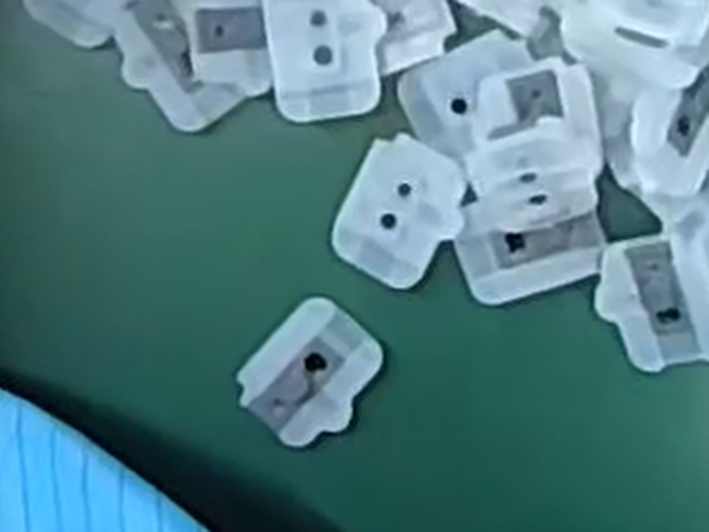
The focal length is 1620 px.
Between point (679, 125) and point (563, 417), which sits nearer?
point (679, 125)

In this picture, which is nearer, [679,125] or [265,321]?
[679,125]

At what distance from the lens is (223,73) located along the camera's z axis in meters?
0.238

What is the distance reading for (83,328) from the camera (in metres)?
0.257

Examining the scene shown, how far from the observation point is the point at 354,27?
0.237 meters

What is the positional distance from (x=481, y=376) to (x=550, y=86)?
0.052 meters

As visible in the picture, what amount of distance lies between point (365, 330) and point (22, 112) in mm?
64

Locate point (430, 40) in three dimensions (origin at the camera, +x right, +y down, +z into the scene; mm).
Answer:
(11, -34, 241)

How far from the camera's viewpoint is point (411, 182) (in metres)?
0.244

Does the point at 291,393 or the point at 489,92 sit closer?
the point at 489,92

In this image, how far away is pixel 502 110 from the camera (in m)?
0.230

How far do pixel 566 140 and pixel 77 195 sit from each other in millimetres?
78

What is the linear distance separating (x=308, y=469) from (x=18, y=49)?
8.0 cm

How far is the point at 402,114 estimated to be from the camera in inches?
9.65

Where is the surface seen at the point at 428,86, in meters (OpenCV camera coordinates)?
(0.011, -0.027, 0.242)

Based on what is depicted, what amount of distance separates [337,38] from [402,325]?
0.047 m

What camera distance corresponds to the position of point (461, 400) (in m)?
0.256

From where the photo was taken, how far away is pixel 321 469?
10.07 inches

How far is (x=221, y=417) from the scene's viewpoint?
0.255 m

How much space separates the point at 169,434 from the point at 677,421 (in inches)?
3.17

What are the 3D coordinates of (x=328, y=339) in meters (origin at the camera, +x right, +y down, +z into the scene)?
(-0.004, 0.011, 0.251)
